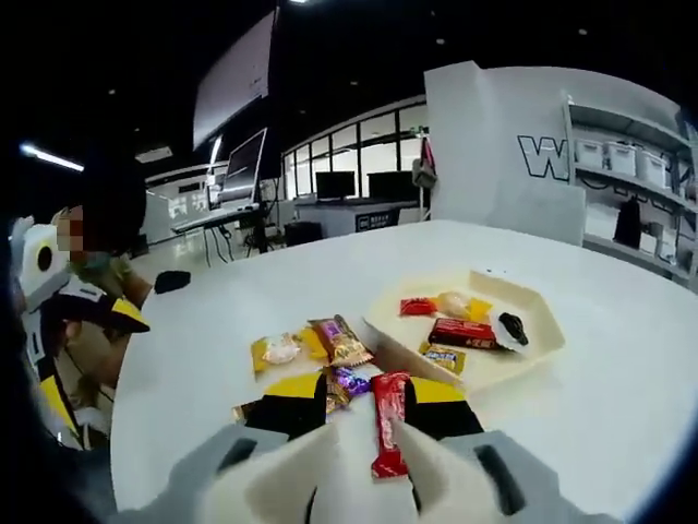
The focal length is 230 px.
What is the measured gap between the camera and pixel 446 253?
0.51 metres

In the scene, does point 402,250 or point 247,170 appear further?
point 247,170

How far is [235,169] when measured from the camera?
27.88 inches

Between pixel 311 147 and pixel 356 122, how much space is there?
4.708 ft

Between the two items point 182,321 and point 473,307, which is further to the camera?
point 182,321

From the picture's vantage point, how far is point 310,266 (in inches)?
18.14

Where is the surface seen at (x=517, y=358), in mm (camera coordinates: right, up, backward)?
(146, -81, -167)

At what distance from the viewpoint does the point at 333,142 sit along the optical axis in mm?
4174

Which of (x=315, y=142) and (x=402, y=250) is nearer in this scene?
(x=402, y=250)

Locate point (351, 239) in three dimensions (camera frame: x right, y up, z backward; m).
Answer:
(-0.028, 0.097, -0.679)

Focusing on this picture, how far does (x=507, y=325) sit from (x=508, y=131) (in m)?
2.59

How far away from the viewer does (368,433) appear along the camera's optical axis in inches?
5.04

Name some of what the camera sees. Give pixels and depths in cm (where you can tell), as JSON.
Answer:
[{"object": "dark red bar", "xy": [464, 332], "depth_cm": 19.7}, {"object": "cream tray", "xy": [545, 344], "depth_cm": 16.0}, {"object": "red snack bar", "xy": [387, 420]}, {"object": "purple wrapped sweet", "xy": [349, 382], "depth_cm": 16.4}, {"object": "brown packet", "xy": [340, 340], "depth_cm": 20.8}, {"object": "yellow packet", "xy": [284, 349], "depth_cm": 19.5}]

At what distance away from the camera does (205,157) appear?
13.745 feet

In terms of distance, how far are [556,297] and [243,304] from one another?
19.68 inches

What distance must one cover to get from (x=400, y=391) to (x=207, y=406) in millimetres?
160

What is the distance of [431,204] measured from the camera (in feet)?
8.21

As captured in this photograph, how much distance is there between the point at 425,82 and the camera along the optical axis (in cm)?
200.4
